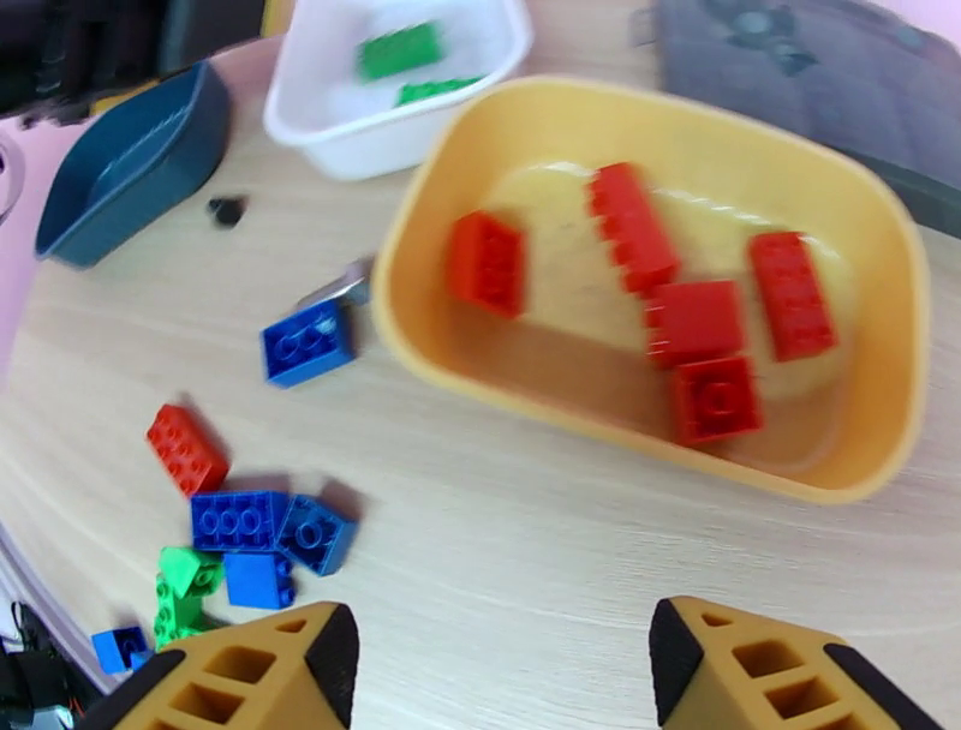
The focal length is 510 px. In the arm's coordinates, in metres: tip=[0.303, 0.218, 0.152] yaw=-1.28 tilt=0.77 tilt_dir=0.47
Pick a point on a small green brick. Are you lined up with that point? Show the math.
Small green brick: at (195, 574)
Going straight down, the gripper lands at: (553, 564)
Error right in the image: about -0.194 m
Error up in the image: about -0.019 m
Image right, in the arm's axes = (cos(yaw), sin(yaw)) = (cos(-1.28), sin(-1.28)) = (0.287, -0.958)
Image up, in the arm's axes = (-sin(yaw), cos(yaw)) = (0.958, 0.287)
Move = error right * image right + error up * image up = -0.194 * (0.287, -0.958) + (-0.019) * (0.958, 0.287) = (-0.074, 0.180) m
Goal = tip + move = (0.303, 0.218) + (-0.074, 0.180) = (0.229, 0.398) m
Length of the move = sqrt((-0.074)^2 + 0.180^2) = 0.195 m
Lined up (within 0.02 m)? 0.195 >= 0.02, so no
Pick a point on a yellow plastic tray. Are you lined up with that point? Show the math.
Yellow plastic tray: at (732, 178)
Going straight down, the gripper lands at: (553, 564)
Error right in the image: about 0.105 m
Error up in the image: about 0.185 m
Image right, in the arm's axes = (cos(yaw), sin(yaw)) = (cos(-1.28), sin(-1.28)) = (0.287, -0.958)
Image up, in the arm's axes = (-sin(yaw), cos(yaw)) = (0.958, 0.287)
Move = error right * image right + error up * image up = 0.105 * (0.287, -0.958) + 0.185 * (0.958, 0.287) = (0.207, -0.047) m
Goal = tip + move = (0.303, 0.218) + (0.207, -0.047) = (0.510, 0.171) m
Length of the move = sqrt(0.207^2 + (-0.047)^2) = 0.212 m
Lined up (within 0.02 m)? 0.212 >= 0.02, so no
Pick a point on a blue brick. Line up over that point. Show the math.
Blue brick: at (308, 343)
Going straight down, the gripper lands at: (553, 564)
Error right in the image: about -0.127 m
Error up in the image: about 0.112 m
Image right, in the arm's axes = (cos(yaw), sin(yaw)) = (cos(-1.28), sin(-1.28)) = (0.287, -0.958)
Image up, in the arm's axes = (-sin(yaw), cos(yaw)) = (0.958, 0.287)
Move = error right * image right + error up * image up = -0.127 * (0.287, -0.958) + 0.112 * (0.958, 0.287) = (0.071, 0.154) m
Goal = tip + move = (0.303, 0.218) + (0.071, 0.154) = (0.374, 0.372) m
Length of the move = sqrt(0.071^2 + 0.154^2) = 0.170 m
Already lined up (within 0.02 m)? 0.170 >= 0.02, so no
